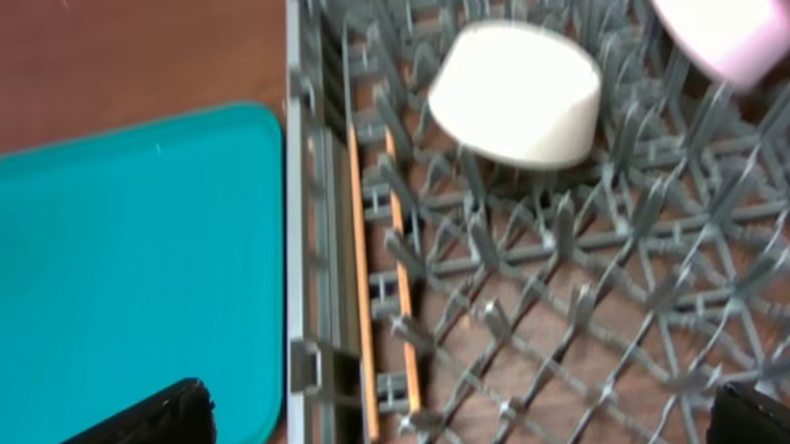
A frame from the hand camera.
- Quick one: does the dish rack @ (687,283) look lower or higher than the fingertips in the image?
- higher
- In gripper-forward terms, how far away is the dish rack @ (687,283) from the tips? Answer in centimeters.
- 18.6 cm
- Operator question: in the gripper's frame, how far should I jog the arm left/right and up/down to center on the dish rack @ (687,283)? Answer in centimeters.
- 13.0 cm to the right, then 8.8 cm down
